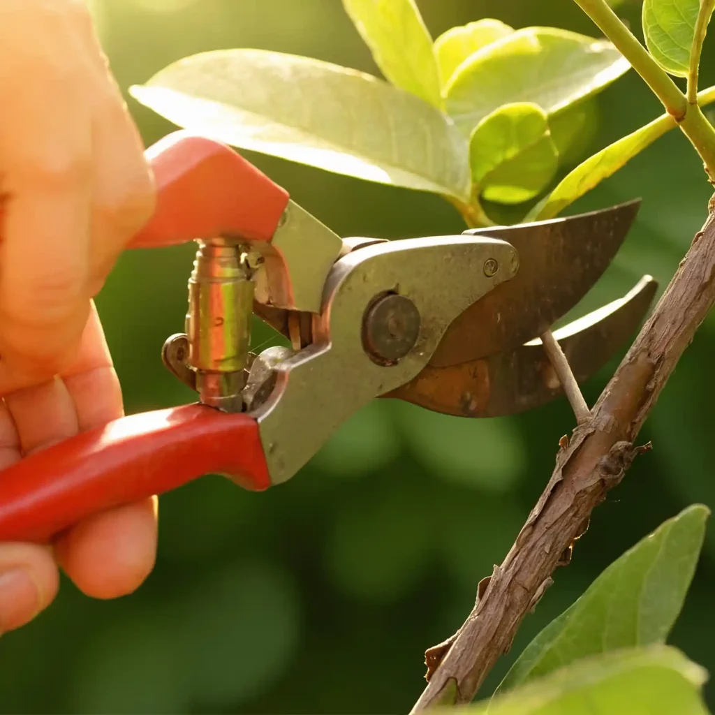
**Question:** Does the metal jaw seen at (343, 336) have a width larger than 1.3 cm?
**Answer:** yes

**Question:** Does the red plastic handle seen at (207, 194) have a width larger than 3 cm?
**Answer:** no

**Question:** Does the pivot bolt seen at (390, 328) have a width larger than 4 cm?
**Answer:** no

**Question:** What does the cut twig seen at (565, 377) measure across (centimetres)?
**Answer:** 0.4 cm

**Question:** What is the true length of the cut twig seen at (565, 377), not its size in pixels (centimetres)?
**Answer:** 2.1 cm

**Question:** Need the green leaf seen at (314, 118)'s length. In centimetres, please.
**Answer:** 7.3 cm

